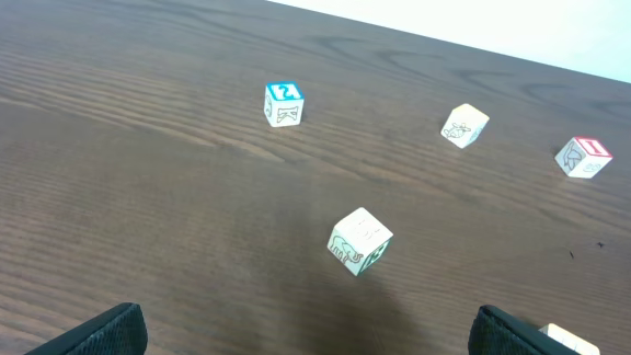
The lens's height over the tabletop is 217 mm.
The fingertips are 124 mm off the tabletop.
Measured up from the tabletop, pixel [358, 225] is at 30 mm.
